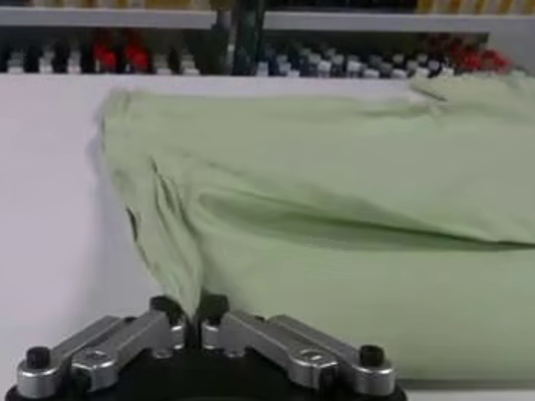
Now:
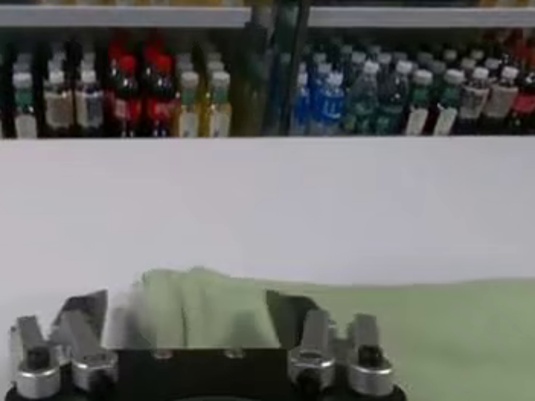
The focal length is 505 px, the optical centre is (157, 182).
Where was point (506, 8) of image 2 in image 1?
[439, 15]
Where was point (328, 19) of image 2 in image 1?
[284, 22]
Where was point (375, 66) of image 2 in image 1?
[328, 64]
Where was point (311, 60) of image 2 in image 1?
[274, 60]
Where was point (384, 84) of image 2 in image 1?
hidden
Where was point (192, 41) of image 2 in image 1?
[168, 44]
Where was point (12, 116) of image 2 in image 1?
hidden
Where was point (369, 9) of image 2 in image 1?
[319, 14]
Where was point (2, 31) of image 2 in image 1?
out of view
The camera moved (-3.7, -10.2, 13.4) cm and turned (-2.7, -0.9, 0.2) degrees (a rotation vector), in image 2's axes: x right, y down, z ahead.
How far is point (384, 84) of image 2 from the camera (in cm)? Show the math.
Same point in image 1: hidden, so can't triangulate
Estimated depth ≈ 115.8 cm
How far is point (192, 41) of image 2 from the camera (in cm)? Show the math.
Same point in image 1: (168, 44)
Lens distortion: small
Corrected for the turn = (168, 44) rotated by (2.7, 0.9, -0.2) degrees = (176, 18)
Shift in y = 18 - 41 = -23 px
Pixels from centre = 18 - 182 = -164 px
Depth = (focal length · move down - pixels from centre · move ahead) / shift = (505 · (-10.2) - (-164) · 13.4) / (-23) = (-5151 - (-2197.6)) / (-23) = -2953.4 / (-23) = 128.4 cm
